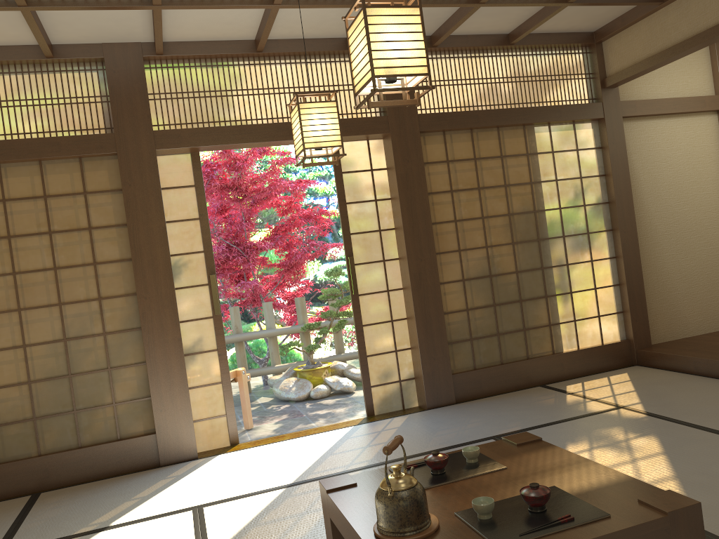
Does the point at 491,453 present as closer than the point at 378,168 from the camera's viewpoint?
Yes

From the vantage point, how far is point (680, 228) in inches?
230

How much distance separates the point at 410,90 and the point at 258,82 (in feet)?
9.33

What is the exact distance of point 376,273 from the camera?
5092mm

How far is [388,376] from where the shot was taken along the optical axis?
16.7ft

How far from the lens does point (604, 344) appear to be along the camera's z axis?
218 inches

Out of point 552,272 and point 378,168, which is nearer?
point 378,168

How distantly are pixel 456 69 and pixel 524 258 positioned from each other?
171 centimetres

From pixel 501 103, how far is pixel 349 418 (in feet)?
9.95

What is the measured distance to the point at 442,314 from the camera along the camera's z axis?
5029 mm

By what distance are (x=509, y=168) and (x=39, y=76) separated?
3.68 meters

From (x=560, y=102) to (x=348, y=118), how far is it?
201cm

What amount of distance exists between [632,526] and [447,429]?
8.21 feet

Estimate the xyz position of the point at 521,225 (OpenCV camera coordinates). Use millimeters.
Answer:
(1396, -379, 5371)

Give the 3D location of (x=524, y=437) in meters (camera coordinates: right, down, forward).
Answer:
(0.74, 0.76, 2.81)

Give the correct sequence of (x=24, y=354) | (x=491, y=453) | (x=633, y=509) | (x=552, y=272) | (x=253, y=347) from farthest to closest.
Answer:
(x=253, y=347), (x=552, y=272), (x=24, y=354), (x=491, y=453), (x=633, y=509)

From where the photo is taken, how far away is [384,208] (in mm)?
5127

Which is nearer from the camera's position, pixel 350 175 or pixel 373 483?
pixel 373 483

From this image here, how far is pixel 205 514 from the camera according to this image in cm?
334

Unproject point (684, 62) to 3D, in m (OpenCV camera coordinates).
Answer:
(3.09, -1.97, 5.91)

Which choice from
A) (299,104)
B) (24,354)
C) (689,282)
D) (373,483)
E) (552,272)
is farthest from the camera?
(689,282)

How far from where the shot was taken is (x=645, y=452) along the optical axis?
11.1 ft

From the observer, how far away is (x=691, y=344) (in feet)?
18.0
